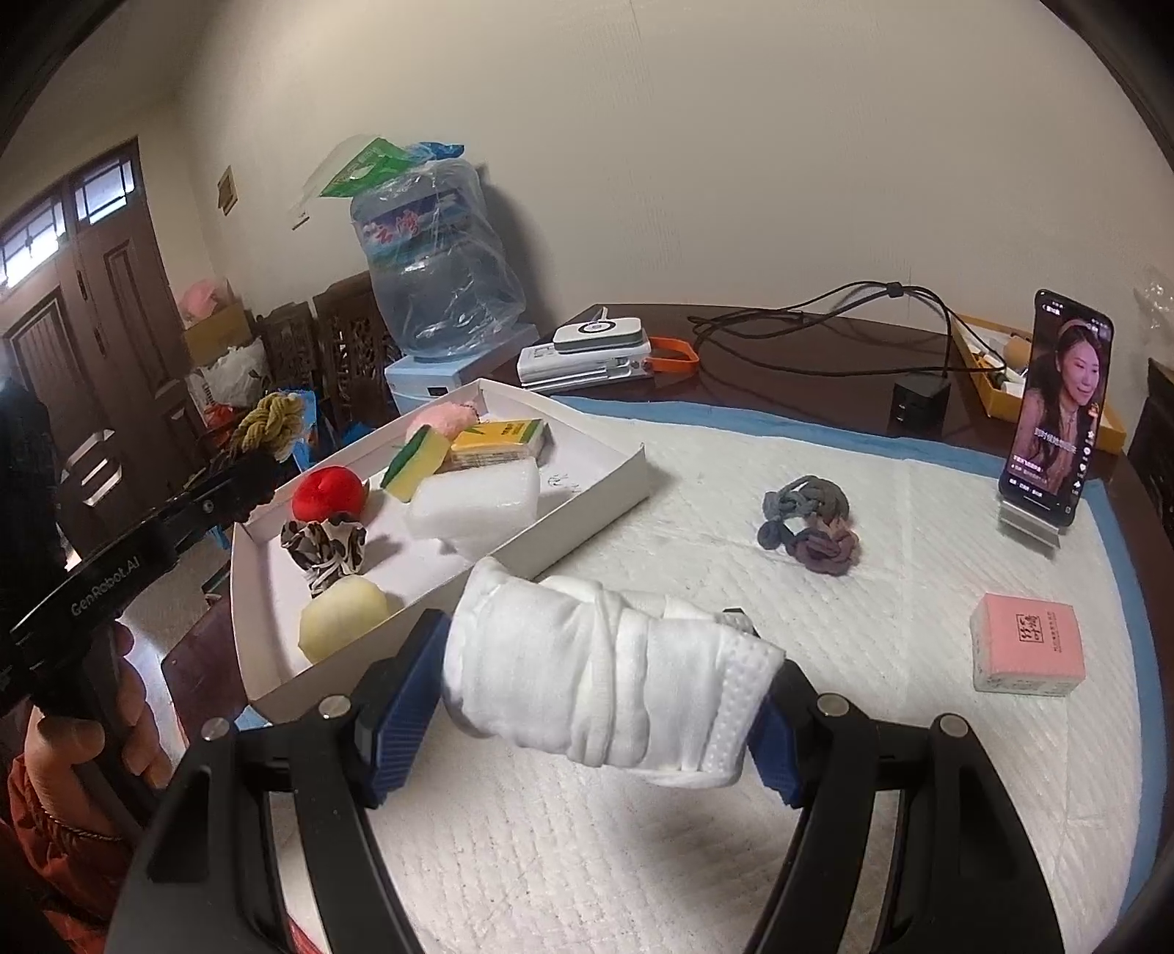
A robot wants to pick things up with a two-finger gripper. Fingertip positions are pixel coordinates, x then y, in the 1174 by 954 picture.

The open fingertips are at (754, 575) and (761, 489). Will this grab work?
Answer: No

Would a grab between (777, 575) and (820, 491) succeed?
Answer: Yes

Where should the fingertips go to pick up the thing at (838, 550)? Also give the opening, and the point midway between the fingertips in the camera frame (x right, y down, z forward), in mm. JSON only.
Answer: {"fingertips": [[758, 522], [853, 519]], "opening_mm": 66, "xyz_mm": [142, 16, 262]}

